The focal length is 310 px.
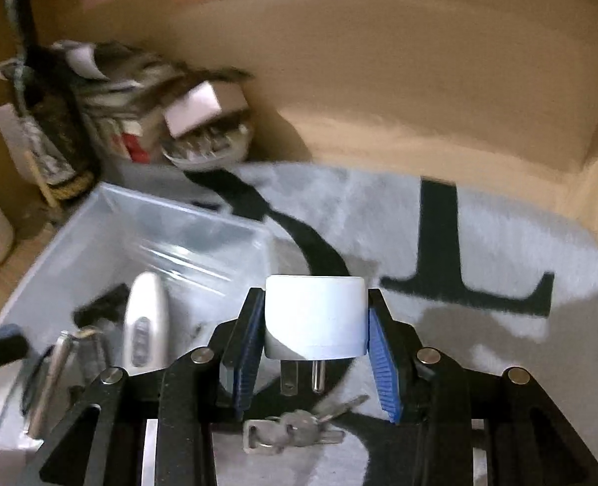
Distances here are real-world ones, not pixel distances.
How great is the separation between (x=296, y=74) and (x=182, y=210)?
21.6 cm

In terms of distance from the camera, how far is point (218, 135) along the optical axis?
1.031 ft

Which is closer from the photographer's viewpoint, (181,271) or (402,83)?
(181,271)

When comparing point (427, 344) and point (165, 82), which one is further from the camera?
point (165, 82)

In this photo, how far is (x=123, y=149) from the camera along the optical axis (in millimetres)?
312

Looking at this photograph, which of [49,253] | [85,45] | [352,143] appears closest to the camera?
[49,253]

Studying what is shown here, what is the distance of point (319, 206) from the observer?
0.987ft

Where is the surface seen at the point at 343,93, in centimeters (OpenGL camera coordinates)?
(5.0, 16.7, -31.1)

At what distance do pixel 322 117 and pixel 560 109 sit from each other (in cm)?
29.2

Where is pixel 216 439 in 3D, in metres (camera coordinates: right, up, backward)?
(-0.055, -0.130, -0.166)

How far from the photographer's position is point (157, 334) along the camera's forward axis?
0.642 feet

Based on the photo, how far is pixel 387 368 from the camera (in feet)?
0.26

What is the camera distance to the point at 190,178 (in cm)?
31.3

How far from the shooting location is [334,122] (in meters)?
0.34

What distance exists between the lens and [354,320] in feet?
0.34

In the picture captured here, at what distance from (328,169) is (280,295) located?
25.7 centimetres

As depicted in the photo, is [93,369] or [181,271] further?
[181,271]

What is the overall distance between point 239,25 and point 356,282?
0.32 m

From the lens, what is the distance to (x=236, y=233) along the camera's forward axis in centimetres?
19.2

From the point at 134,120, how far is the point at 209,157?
100 millimetres

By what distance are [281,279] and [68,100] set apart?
31.2 centimetres

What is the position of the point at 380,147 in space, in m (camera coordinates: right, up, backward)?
(0.097, 0.114, -0.346)

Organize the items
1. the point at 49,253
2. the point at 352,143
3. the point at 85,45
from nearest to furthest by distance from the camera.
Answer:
the point at 49,253 → the point at 85,45 → the point at 352,143
